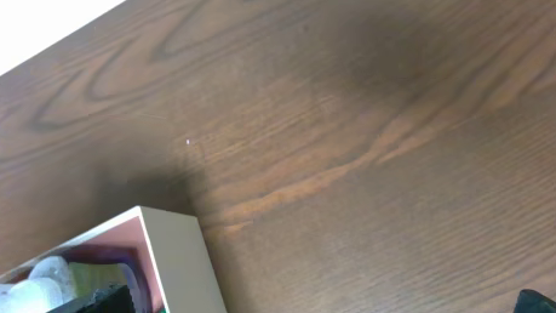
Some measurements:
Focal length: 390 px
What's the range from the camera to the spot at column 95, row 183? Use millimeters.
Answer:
489 mm
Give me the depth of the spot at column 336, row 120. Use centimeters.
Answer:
40.1 cm
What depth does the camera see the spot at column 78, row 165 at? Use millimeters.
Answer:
506 mm
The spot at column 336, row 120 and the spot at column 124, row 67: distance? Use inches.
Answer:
11.4 in
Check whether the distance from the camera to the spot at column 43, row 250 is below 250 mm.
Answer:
no
